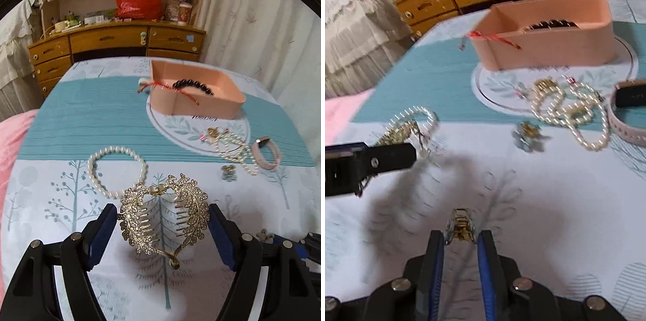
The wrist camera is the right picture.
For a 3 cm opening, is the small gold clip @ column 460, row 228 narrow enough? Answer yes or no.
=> Yes
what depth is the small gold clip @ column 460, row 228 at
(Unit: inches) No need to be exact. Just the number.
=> 5
